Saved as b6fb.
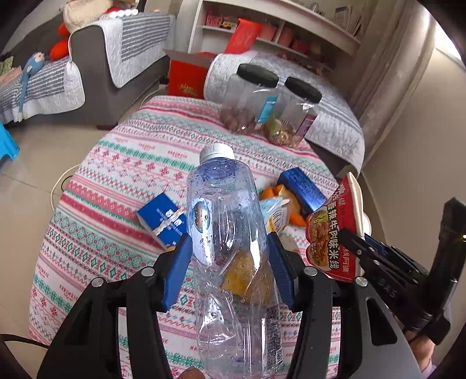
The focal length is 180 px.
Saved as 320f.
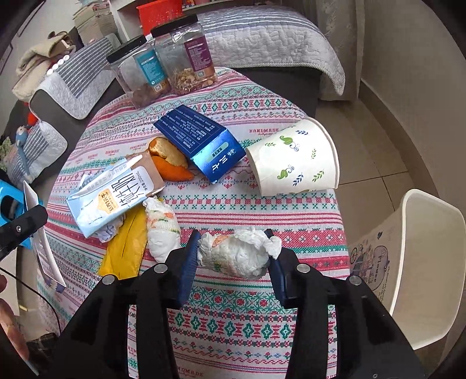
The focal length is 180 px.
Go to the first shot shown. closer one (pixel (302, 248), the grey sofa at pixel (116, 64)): pixel (302, 248)
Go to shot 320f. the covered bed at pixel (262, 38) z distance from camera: 29 centimeters
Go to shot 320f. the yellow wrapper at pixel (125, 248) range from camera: 18 centimeters
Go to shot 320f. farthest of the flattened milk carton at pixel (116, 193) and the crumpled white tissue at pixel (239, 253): the flattened milk carton
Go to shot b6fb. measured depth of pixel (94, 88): 47 centimeters
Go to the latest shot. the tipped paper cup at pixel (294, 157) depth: 15 centimeters
